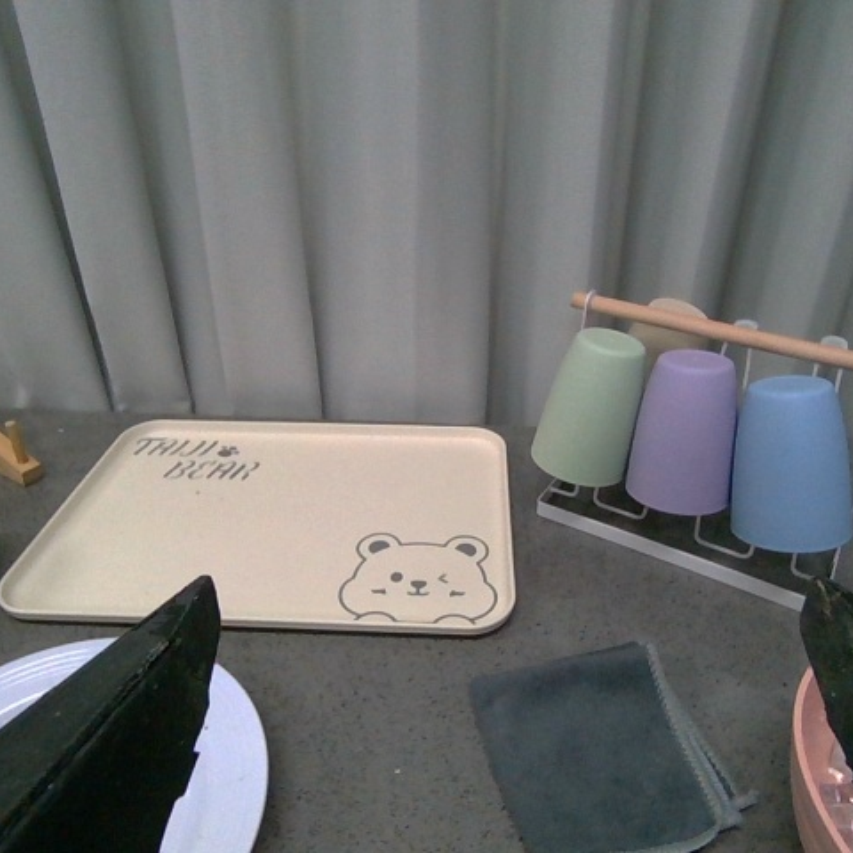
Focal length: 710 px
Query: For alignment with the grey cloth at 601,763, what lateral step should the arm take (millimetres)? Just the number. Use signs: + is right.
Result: +82
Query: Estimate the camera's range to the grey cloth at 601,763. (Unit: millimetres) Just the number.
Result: 392
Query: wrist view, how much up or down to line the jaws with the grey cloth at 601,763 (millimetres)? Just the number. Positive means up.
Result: -285
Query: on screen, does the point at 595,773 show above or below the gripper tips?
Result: below
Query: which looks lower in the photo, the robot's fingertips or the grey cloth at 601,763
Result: the grey cloth at 601,763
